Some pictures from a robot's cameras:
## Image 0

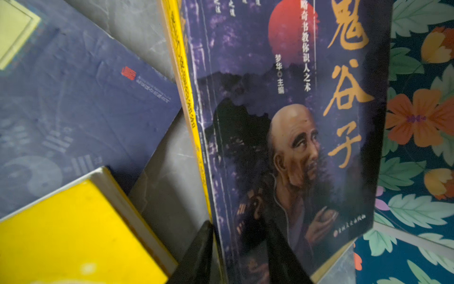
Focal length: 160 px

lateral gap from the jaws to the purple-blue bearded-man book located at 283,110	right 2.9cm
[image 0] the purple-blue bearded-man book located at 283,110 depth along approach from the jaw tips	3.1cm
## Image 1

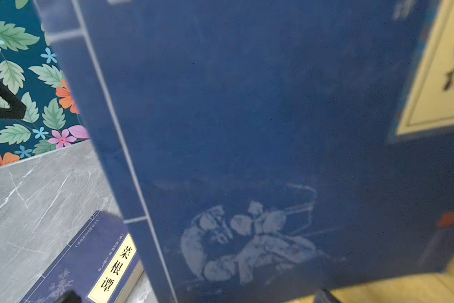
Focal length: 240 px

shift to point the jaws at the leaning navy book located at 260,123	right 2.2cm / up 6.5cm
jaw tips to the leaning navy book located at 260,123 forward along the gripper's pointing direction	0.9cm
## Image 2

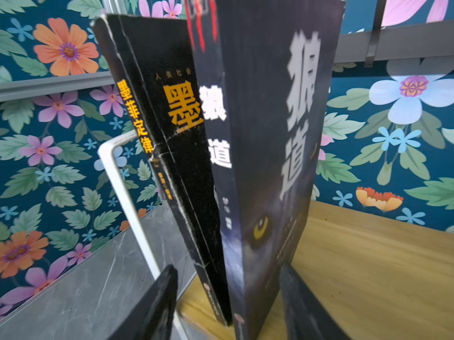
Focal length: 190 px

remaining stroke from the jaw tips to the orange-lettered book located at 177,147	4.7cm
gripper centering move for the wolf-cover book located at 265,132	right 2.0cm / up 5.9cm
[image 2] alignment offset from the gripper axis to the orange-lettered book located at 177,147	left 2.8cm / up 4.4cm
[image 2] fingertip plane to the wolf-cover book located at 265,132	2.6cm
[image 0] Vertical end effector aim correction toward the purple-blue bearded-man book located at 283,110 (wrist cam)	up
